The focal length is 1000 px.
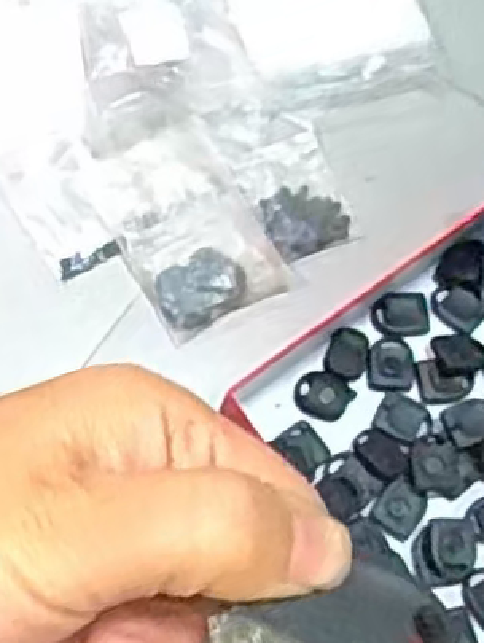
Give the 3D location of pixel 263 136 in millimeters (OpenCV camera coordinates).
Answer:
(15, -136, 770)

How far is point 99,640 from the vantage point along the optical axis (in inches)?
6.33

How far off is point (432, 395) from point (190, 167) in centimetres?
23.0

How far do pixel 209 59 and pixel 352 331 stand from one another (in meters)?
0.23

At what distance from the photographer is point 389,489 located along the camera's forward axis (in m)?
0.67

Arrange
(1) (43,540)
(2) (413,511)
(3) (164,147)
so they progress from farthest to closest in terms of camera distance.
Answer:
(3) (164,147) > (2) (413,511) > (1) (43,540)

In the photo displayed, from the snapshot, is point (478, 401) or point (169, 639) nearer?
point (169, 639)

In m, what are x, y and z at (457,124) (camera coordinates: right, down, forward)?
(0.160, -0.145, 0.784)

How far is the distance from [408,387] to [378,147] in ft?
0.64

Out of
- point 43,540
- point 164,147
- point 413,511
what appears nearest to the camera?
point 43,540

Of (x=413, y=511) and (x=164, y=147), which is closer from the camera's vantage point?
(x=413, y=511)

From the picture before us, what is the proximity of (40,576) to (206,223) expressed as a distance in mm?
579

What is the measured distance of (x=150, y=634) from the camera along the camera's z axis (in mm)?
162

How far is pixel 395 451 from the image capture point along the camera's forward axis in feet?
2.22

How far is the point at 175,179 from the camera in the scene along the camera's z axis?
71.4 cm

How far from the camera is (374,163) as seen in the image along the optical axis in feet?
2.55

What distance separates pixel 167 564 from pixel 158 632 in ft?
0.07

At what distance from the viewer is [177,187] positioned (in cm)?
71.4

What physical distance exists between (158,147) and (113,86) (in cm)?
5.2

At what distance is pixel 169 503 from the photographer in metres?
0.15

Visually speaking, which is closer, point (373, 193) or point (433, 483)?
point (433, 483)

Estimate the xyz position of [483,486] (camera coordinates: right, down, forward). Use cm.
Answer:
(16.1, 11.0, 67.1)

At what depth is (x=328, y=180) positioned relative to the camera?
29.85 inches
